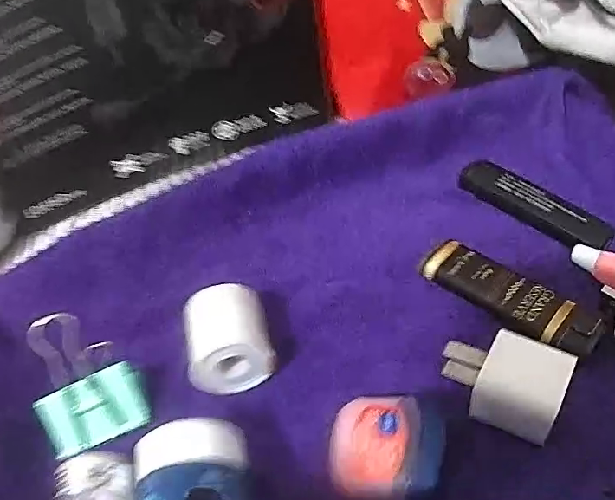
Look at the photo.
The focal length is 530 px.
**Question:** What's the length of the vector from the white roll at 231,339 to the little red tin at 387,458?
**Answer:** 69 mm

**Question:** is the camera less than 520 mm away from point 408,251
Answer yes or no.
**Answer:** yes

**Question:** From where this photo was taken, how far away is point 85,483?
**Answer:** 151 mm

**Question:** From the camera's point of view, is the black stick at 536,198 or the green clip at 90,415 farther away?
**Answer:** the black stick

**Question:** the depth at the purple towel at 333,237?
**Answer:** 249 mm

